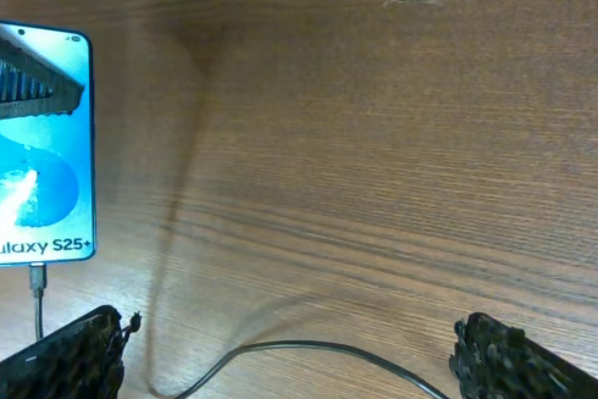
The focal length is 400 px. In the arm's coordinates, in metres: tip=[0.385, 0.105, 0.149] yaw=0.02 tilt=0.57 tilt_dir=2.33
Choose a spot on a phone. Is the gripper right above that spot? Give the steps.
Phone: pixel (26, 171)
Going straight down, the gripper lands at: (400, 238)
Offset right in the image ~ -0.228 m
Offset up in the image ~ 0.041 m
Image right, in the arm's axes = (cos(yaw), sin(yaw)) = (cos(0.02), sin(0.02)) = (1.000, 0.020)
Image up, in the arm's axes = (-sin(yaw), cos(yaw)) = (-0.020, 1.000)
Move = offset right * image right + offset up * image up = -0.228 * (1.000, 0.020) + 0.041 * (-0.020, 1.000) = (-0.229, 0.036) m
New position = tip + move = (0.385, 0.105) + (-0.229, 0.036) = (0.156, 0.141) m
Distance to move = sqrt((-0.229)**2 + 0.036**2) = 0.232 m
Lined up (within 0.02 m)? 0.232 >= 0.02, so no
